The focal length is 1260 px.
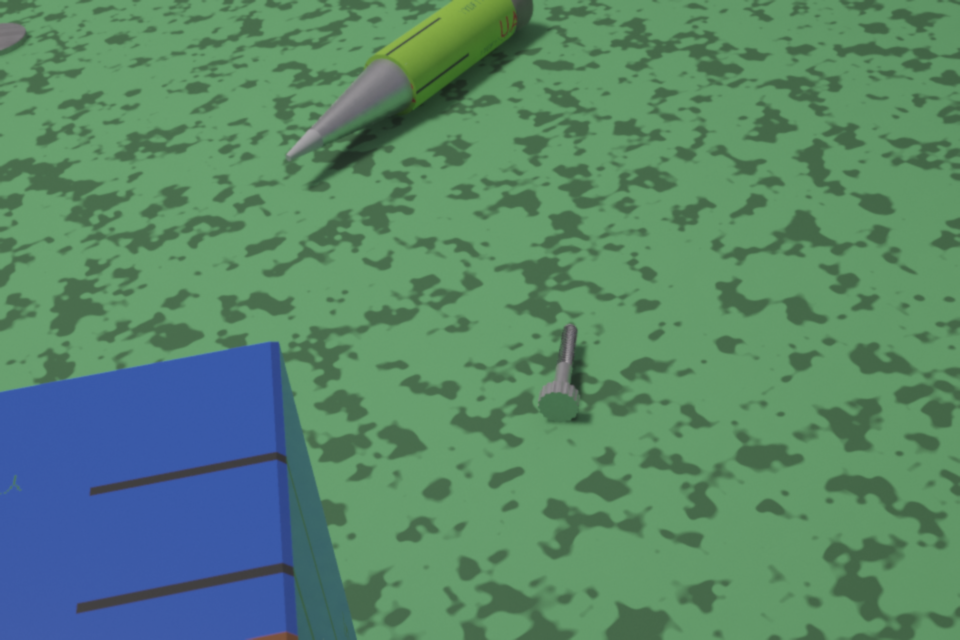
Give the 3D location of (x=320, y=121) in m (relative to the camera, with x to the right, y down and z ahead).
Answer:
(-0.037, -0.047, 0.296)

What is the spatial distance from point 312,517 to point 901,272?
15.2 centimetres

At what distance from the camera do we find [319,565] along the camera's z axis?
0.133 metres

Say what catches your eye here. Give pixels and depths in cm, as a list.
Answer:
- bolt [561,392]: 21.8 cm

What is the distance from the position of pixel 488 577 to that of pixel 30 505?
0.093 m

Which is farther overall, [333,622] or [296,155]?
[296,155]

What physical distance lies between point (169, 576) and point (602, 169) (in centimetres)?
19.5

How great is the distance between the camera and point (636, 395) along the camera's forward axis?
0.225 m

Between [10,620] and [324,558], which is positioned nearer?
[10,620]

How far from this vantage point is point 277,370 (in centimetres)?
13.0

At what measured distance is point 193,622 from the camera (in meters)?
0.104

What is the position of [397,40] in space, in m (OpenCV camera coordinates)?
(-0.021, -0.070, 0.315)

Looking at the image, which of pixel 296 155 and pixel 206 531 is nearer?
pixel 206 531

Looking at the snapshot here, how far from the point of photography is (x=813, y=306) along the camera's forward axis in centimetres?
24.0

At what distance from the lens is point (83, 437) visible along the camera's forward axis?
0.407ft

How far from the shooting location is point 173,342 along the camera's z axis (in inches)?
9.95

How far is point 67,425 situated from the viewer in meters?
0.126
